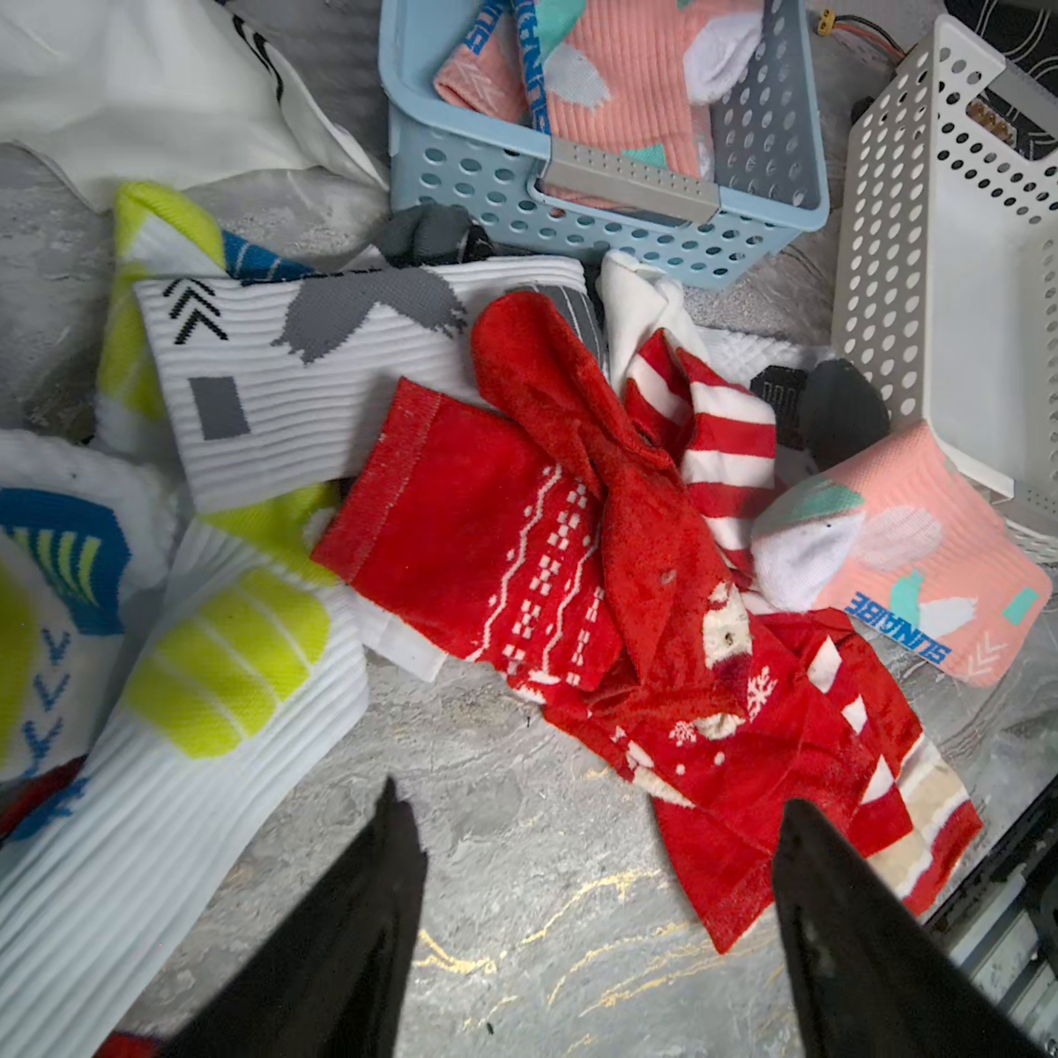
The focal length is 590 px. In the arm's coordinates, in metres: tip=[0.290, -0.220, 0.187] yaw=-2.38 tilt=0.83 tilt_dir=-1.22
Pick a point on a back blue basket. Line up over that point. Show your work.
Back blue basket: pixel (470, 160)
Where the gripper would land: (436, 740)
Offset right in the image ≈ -0.012 m (measured in the arm's xy plane; from this camera angle, the point appears right of the landing spot)
Offset up in the image ≈ 0.221 m
Image right, in the arm's axes = (cos(yaw), sin(yaw)) = (cos(-2.38), sin(-2.38)) = (-0.724, -0.690)
Image up, in the arm's axes = (-sin(yaw), cos(yaw)) = (0.690, -0.724)
Move = offset right · image right + offset up · image up = -0.012 · (-0.724, -0.690) + 0.221 · (0.690, -0.724) = (0.161, -0.152) m
Goal = tip + move = (0.290, -0.220) + (0.161, -0.152) = (0.451, -0.372) m
Distance to move = √(0.161² + (-0.152)²) = 0.221 m
Lined up to begin with (within 0.02 m)? 0.221 ≥ 0.02, so no
